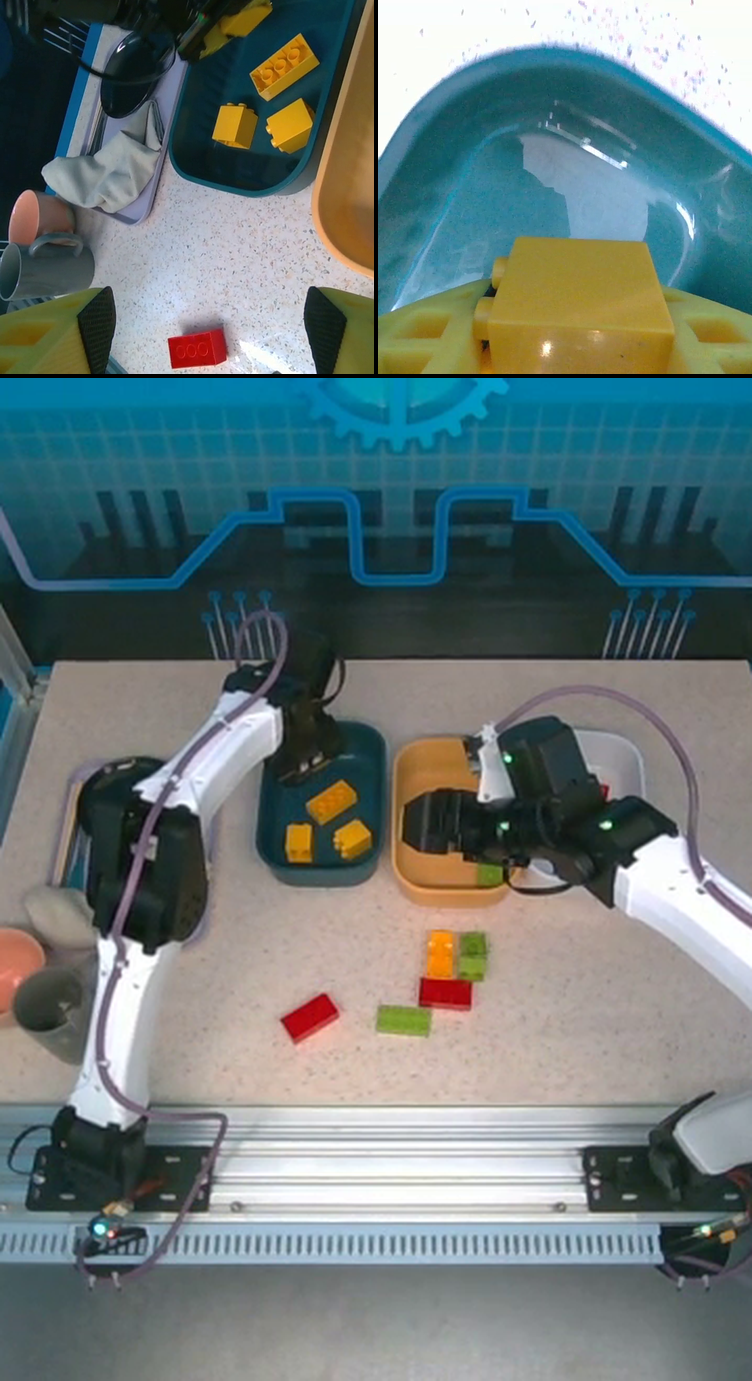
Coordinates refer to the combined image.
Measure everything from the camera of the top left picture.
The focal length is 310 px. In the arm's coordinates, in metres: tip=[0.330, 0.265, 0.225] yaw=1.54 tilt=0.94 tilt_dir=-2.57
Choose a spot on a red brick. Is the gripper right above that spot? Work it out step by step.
Red brick: pixel (197, 348)
Spot straight below the gripper: (364, 282)
Offset right in the image ≈ -0.166 m
Offset up in the image ≈ -0.068 m
Image right, in the arm's axes = (cos(yaw), sin(yaw)) = (cos(1.54), sin(1.54)) = (0.031, 1.000)
Image up, in the arm's axes = (-sin(yaw), cos(yaw)) = (-1.000, 0.031)
Move = offset right · image right + offset up · image up = -0.166 · (0.031, 1.000) + (-0.068) · (-1.000, 0.031) = (0.063, -0.168) m
Goal = tip + move = (0.330, 0.265) + (0.063, -0.168) = (0.393, 0.097) m
Length of the move = √(0.063² + (-0.168)²) = 0.179 m
Lined up (within 0.02 m)? 0.179 ≥ 0.02, so no
